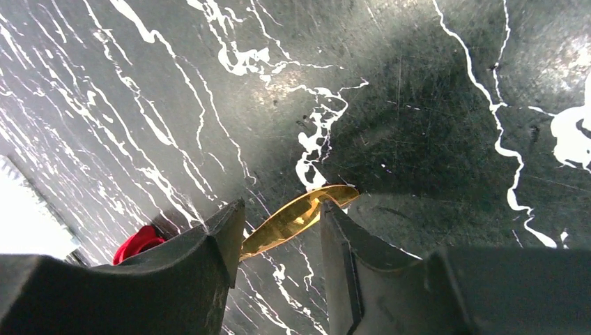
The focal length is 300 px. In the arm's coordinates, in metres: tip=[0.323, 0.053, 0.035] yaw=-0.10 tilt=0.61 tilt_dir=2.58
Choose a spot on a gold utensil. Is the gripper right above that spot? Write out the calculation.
Gold utensil: pixel (296, 216)
Where the gripper would land: (304, 180)
Gap right in the image ≈ 0.002 m
Gap up in the image ≈ -0.017 m
Image right, in the arm's axes = (cos(yaw), sin(yaw)) = (cos(-0.10), sin(-0.10)) = (0.995, -0.100)
Image up, in the arm's axes = (-sin(yaw), cos(yaw)) = (0.100, 0.995)
Move = gap right × image right + gap up × image up = 0.002 × (0.995, -0.100) + (-0.017) × (0.100, 0.995) = (0.000, -0.017) m
Target = tip + move = (0.323, 0.053) + (0.000, -0.017) = (0.323, 0.036) m
Distance to move = √(0.000² + (-0.017)²) = 0.017 m
Lined up (within 0.02 m)? 0.017 < 0.02, so yes
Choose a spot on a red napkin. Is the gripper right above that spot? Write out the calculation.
Red napkin: pixel (144, 240)
Where the gripper would land: (304, 180)
Gap right in the image ≈ -0.192 m
Gap up in the image ≈ -0.151 m
Image right, in the arm's axes = (cos(yaw), sin(yaw)) = (cos(-0.10), sin(-0.10)) = (0.995, -0.100)
Image up, in the arm's axes = (-sin(yaw), cos(yaw)) = (0.100, 0.995)
Move = gap right × image right + gap up × image up = -0.192 × (0.995, -0.100) + (-0.151) × (0.100, 0.995) = (-0.206, -0.131) m
Target = tip + move = (0.323, 0.053) + (-0.206, -0.131) = (0.117, -0.078) m
Distance to move = √((-0.206)² + (-0.131)²) = 0.244 m
Lined up (within 0.02 m)? 0.244 ≥ 0.02, so no
